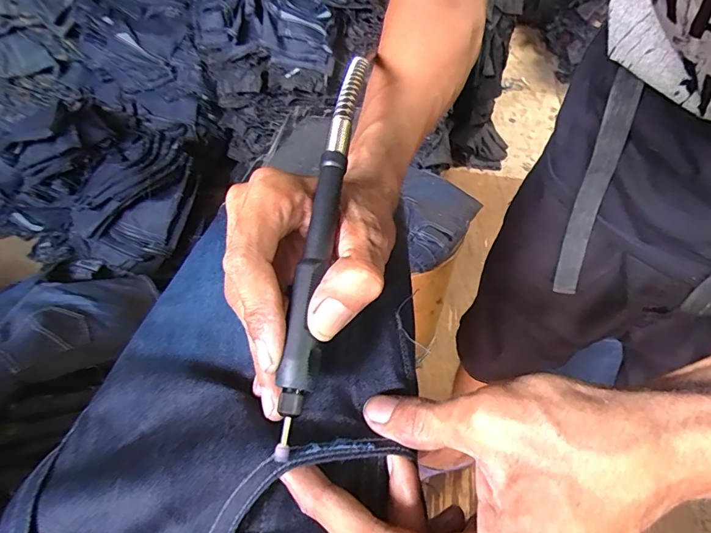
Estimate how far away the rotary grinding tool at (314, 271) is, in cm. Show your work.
Opposite edges: (351, 62), (279, 463)
Actual size parallel to the image plane ≈ 21.1 cm
Size in pixels = sqrt((351 - 279)^2 + (463 - 62)^2) = 407 px
Focal length ≈ 420 px
Distance from the camera = focal length * actual size / size in pixels = 420 * 21.1 / 407 = 21.8 cm
